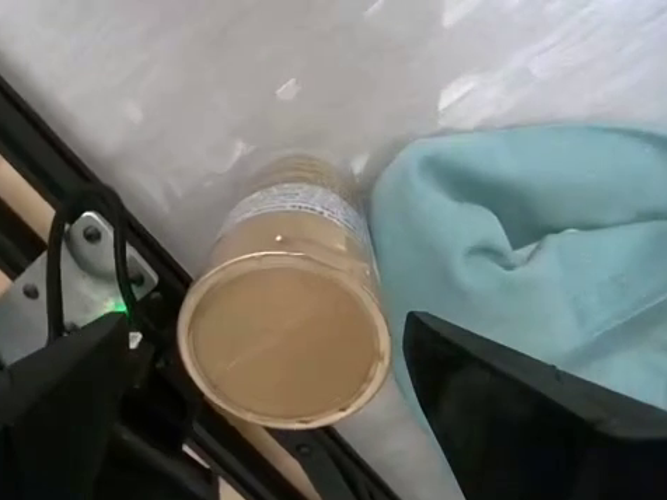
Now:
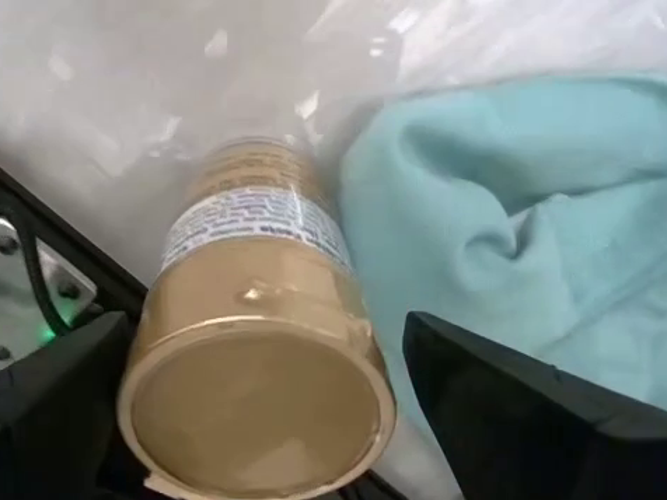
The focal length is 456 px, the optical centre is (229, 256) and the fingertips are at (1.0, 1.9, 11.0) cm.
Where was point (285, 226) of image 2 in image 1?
[311, 206]
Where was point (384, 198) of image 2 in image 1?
[403, 210]
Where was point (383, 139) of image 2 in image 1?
[406, 164]
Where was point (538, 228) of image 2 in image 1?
[542, 253]
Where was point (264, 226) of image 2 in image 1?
[294, 205]
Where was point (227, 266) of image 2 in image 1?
[263, 226]
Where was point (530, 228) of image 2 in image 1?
[536, 253]
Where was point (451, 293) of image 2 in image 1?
[455, 299]
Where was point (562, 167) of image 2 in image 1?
[569, 202]
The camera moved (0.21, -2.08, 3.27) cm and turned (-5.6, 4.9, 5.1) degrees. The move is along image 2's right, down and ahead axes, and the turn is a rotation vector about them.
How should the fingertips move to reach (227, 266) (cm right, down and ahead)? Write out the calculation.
Same point in image 1: (263, 226)
Lens distortion: small
Without the rotation = (263, 226) rotated by (5.6, -4.9, -5.1) degrees = (219, 180)
Disparity in y = 180 - 266 = -86 px
Pixels from centre = 180 - 256 = -76 px
Depth = (focal length * move down - pixels from centre * move ahead) / disparity = (456 * (-2.08) - (-76) * 3.27) / (-86) = (-948.48 - (-248.52)) / (-86) = -699.96 / (-86) = 8.1 cm
Right of the camera = (x - centre x) * depth / focal length = (227 - 229) * 8.1 / 456 = 0.0 cm
Down from the camera = (y - centre y) * depth / focal length = (266 - 256) * 8.1 / 456 = 0.2 cm
Offset = (right, down, depth) - fingertips = (0.0, 0.2, 8.1) - (1.0, 1.9, 11.0) = (-1.0, -1.7, -2.9) cm
Would the fingertips close on that exact spot? no
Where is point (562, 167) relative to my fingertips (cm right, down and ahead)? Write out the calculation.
Same point in image 1: (569, 202)
Lens distortion: small
Without the rotation = (569, 202) rotated by (5.6, -4.9, -5.1) degrees = (510, 133)
Disparity in x = 510 - 562 = -52 px
Pixels from centre = 510 - 229 = 281 px
Depth = (focal length * move right - pixels from centre * move ahead) / disparity = (456 * 0.21 - 281 * 3.27) / (-52) = (95.76 - 918.87) / (-52) = -823.11 / (-52) = 15.8 cm
Right of the camera ~ 11.7 cm
Down from the camera ~ -3.1 cm
Offset = (right, down, depth) - fingertips = (11.7, -3.1, 15.8) - (1.0, 1.9, 11.0) = (10.7, -5.0, 4.8) cm
Would the fingertips close on that exact spot? no
